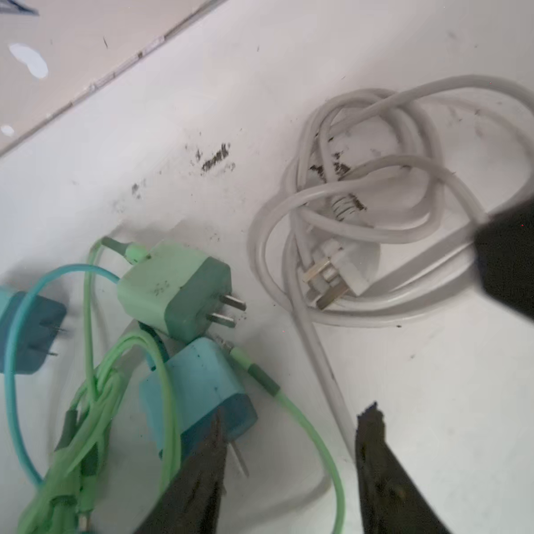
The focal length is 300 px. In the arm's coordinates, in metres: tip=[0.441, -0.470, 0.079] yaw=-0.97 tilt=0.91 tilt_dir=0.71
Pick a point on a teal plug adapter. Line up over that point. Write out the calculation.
Teal plug adapter: at (206, 384)
Where the gripper would land: (301, 424)
Offset right in the picture ≈ -0.041 m
Offset up in the picture ≈ 0.016 m
Picture right, in the arm's axes = (cos(yaw), sin(yaw)) = (cos(-0.97), sin(-0.97)) = (0.565, -0.825)
Picture up, in the arm's axes = (-sin(yaw), cos(yaw)) = (0.825, 0.565)
Move = offset right · picture right + offset up · picture up = -0.041 · (0.565, -0.825) + 0.016 · (0.825, 0.565) = (-0.010, 0.043) m
Goal = tip + move = (0.441, -0.470) + (-0.010, 0.043) = (0.431, -0.427) m
Length of the move = √((-0.010)² + 0.043²) = 0.044 m
Lined up to begin with (within 0.02 m)? 0.044 ≥ 0.02, so no
